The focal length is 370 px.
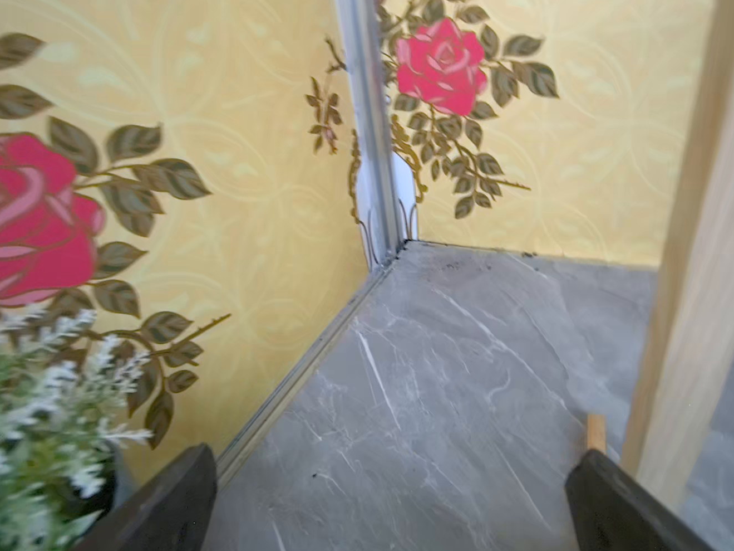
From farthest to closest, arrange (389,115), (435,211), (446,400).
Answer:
(435,211) > (389,115) > (446,400)

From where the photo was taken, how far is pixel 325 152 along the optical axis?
47.9 cm

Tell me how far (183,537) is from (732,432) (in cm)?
36.6

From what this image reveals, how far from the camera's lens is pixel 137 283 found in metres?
0.305

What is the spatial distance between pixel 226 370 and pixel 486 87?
17.25 inches

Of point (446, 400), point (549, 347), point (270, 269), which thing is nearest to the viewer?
point (446, 400)

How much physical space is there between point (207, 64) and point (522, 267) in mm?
417

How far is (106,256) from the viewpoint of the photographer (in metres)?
0.285

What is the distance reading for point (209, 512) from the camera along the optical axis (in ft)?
0.329

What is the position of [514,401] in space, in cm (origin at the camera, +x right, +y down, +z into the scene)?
(13.0, 10.3, 32.5)

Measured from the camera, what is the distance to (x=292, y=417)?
1.180ft

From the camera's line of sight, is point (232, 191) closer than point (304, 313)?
Yes

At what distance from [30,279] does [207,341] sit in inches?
5.61

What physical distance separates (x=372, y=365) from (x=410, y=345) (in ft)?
0.151

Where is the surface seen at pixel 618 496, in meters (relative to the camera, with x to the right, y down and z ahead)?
(0.052, 0.042, 0.076)

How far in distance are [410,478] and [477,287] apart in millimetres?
246

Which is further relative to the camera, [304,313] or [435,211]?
[435,211]

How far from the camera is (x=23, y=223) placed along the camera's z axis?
9.69 inches

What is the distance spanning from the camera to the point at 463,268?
1.686ft

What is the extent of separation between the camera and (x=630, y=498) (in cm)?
7.4

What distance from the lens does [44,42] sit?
24.4cm

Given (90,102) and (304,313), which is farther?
(304,313)

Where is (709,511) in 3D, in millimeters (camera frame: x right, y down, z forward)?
(219, 141, 234)
